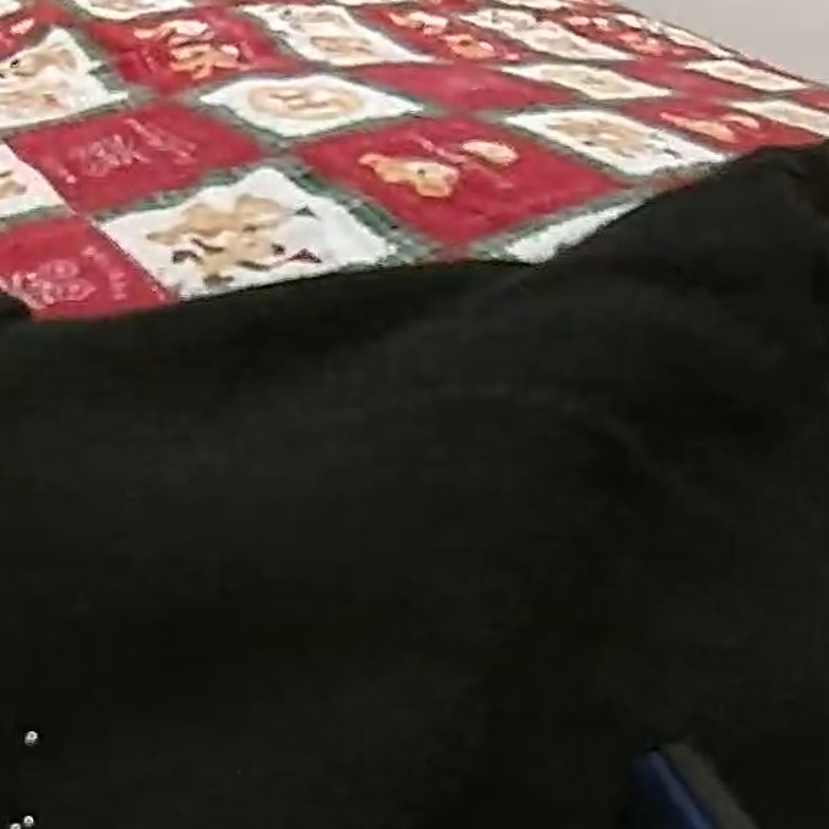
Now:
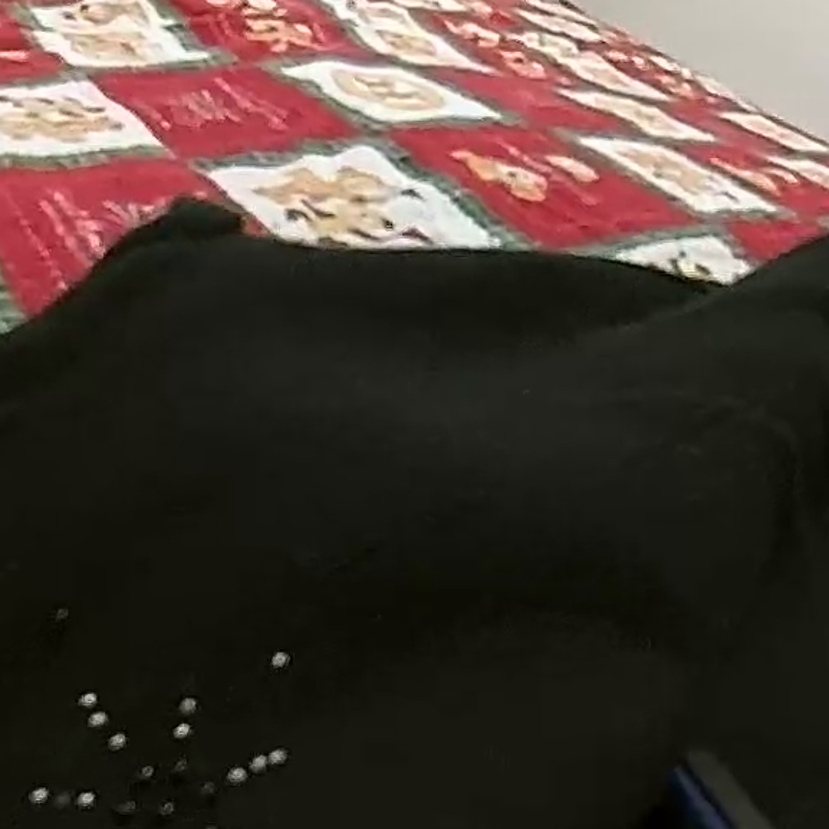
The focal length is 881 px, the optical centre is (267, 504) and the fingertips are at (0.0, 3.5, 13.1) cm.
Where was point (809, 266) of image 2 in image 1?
[663, 221]
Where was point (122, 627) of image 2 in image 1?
out of view
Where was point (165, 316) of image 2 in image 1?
out of view
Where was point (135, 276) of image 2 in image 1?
out of view
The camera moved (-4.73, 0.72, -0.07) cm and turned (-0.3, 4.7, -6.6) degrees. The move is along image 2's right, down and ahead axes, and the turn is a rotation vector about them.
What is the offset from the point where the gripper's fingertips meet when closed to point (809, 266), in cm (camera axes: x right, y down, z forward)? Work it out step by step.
Match in image 1: (663, 221)
Lens distortion: too large to triangulate
Depth ≈ 14.9 cm
Right of the camera ≈ 11.0 cm
Down from the camera ≈ -4.8 cm
Offset = (right, down, depth) - fingertips = (11.0, -4.8, 14.9) - (0.0, 3.5, 13.1) = (11.0, -8.3, 1.8) cm
Between the fingers? no
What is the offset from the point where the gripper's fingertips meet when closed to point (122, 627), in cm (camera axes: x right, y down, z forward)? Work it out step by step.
Match in image 1: out of view, so can't triangulate
Depth ≈ 11.2 cm
Right of the camera = (x - centre x) × depth / focal length = (122 - 267) × 11.2 / 881 = -1.8 cm
Down from the camera = (y - centre y) × depth / focal length = (627 - 504) × 11.2 / 881 = 1.6 cm
Offset = (right, down, depth) - fingertips = (-1.8, 1.6, 11.2) - (0.0, 3.5, 13.1) = (-1.8, -1.9, -1.9) cm
Between the fingers? no
